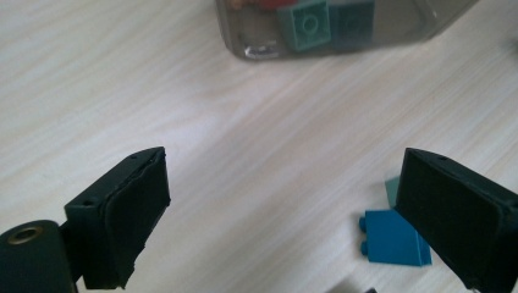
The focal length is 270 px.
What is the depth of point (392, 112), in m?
0.212
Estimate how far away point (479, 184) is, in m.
0.068
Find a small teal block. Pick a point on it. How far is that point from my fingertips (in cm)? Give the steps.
Where the fingertips would meet: pixel (281, 164), depth ≈ 11.4 cm
Small teal block: pixel (303, 16), depth ≈ 18.2 cm
Ahead = object depth − fingertip depth = 18.2 − 11.4 = 6.8 cm
Right of the fingertips ≈ 2.1 cm
Down from the fingertips ≈ -9.7 cm
Straight-line distance = √(ahead² + right² + down²) = √(6.8² + 2.1² + (-9.7)²) = 12.0 cm
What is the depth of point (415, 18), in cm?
19.8
